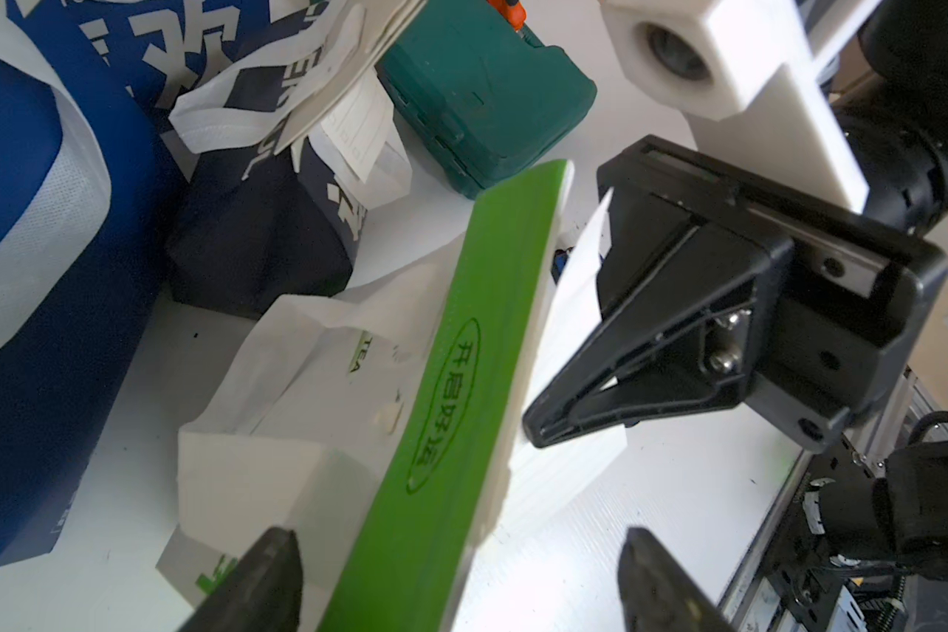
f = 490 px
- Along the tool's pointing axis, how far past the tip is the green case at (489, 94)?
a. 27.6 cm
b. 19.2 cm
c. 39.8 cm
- c
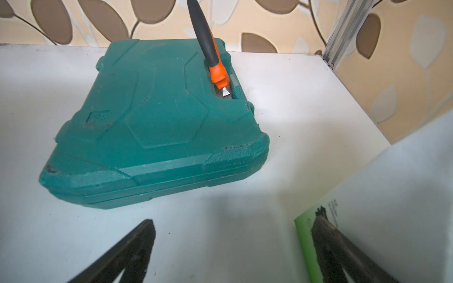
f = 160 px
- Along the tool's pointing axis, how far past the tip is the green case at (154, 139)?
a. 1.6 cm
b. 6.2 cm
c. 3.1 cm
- b
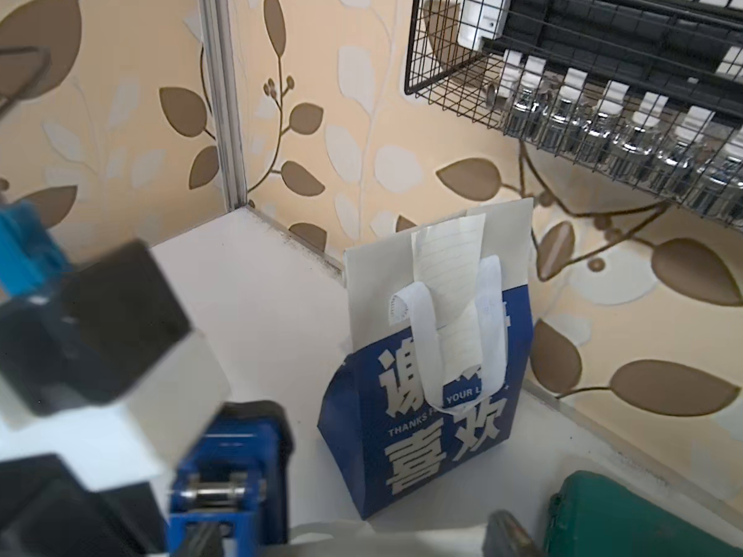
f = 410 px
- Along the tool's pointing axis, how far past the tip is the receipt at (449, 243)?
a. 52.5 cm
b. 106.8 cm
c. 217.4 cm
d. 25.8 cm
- d
